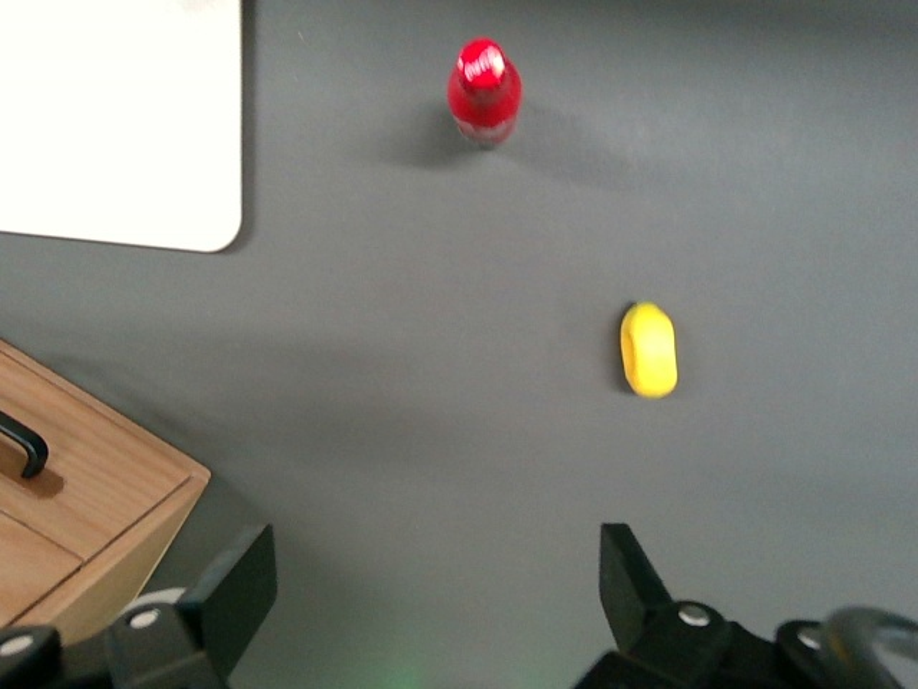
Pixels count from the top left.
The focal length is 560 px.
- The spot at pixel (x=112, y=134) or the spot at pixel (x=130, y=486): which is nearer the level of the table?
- the spot at pixel (x=112, y=134)
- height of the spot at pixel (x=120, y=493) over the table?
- 3.7in
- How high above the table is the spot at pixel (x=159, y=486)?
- 2.3in
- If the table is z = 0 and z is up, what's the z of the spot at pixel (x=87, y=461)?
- 3.2in
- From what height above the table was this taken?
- 20.2in
